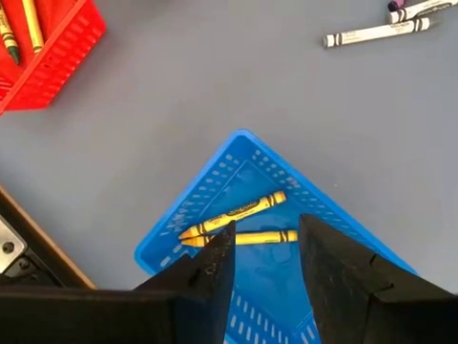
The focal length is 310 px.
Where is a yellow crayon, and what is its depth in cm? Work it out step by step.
Position in the image: (269, 201)
Edge pixels: (180, 237), (285, 194)
Size in the image = sqrt((285 - 180)^2 + (237 - 194)^2) = 113 px
Actual size: about 9.1 cm
Depth = focal length * actual size / size in the image = 310 * 9.1 / 113 = 25.0 cm
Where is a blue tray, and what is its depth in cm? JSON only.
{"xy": [245, 172], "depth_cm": 25.1}
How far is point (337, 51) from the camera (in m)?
0.25
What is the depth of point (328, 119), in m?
0.25
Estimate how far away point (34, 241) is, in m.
0.26
